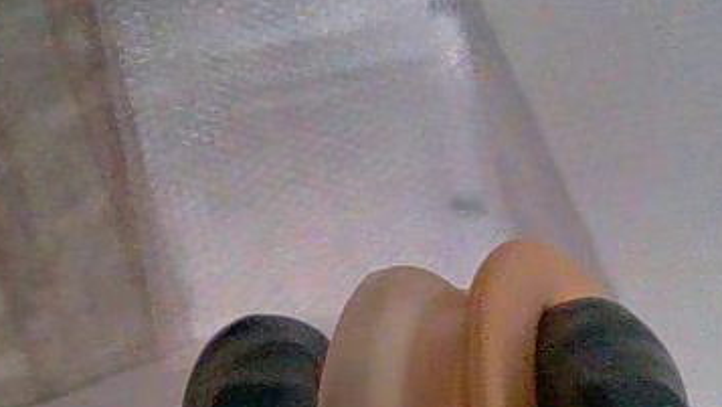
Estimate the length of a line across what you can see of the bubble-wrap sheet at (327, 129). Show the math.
Actual size ≈ 28.0 cm
Opposite edges: (141, 162), (481, 102)
Apparent size = sqrt((481 - 141)^2 + (162 - 102)^2) = 345 px
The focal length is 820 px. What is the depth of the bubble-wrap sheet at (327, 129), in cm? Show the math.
Depth = focal length * actual size / apparent size = 820 * 28.0 / 345 = 66.6 cm
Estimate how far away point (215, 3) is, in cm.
65.8
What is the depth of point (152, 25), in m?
0.653
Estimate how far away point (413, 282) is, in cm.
9.8
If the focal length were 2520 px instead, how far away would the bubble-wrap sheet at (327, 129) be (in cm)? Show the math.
Depth = focal length * actual size / apparent size = 2520 * 28.0 / 345 = 204.5 cm
